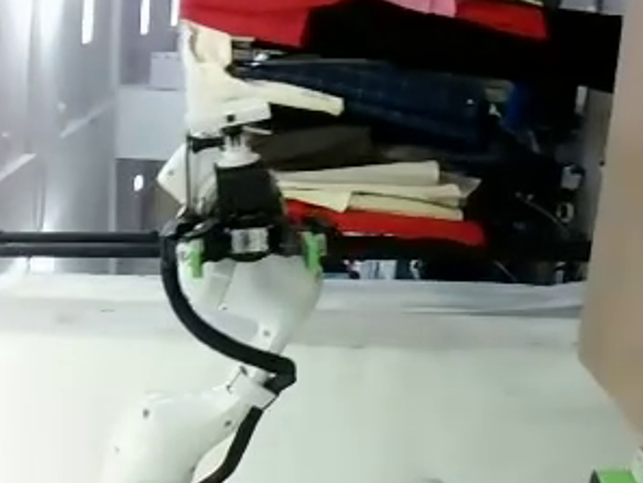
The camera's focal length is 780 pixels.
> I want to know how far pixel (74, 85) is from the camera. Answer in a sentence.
The distance from the camera to pixel (74, 85) is 4.95 m.
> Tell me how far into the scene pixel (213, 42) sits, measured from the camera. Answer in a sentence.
Pixel (213, 42) lies at roughly 1.95 m from the camera.
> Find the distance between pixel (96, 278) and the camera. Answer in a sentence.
From the lens, pixel (96, 278) is about 2.46 m away.
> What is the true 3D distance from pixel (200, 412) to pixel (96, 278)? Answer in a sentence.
Pixel (200, 412) and pixel (96, 278) are 1.70 m apart.
